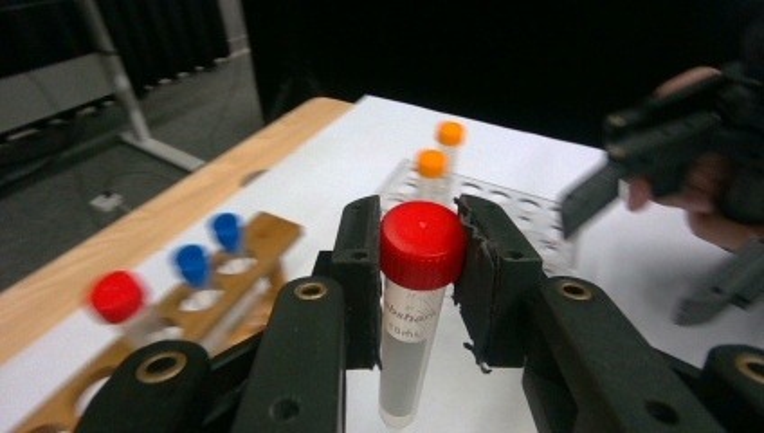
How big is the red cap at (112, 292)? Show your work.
Physical size ≈ 2.1 cm
Edges: (101, 276), (130, 315)
Apparent size = √((130 − 101)² + (315 − 276)²) = 49 px
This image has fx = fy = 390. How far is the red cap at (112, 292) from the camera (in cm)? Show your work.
Distance = focal length × physical size / apparent size = 390 × 2.1 / 49 = 16.7 cm
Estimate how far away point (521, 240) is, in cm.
8.0
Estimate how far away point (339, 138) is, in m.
0.527
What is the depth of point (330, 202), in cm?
42.1
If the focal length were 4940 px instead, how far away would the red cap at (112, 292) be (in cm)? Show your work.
Distance = focal length × physical size / apparent size = 4940 × 2.1 / 49 = 211.7 cm
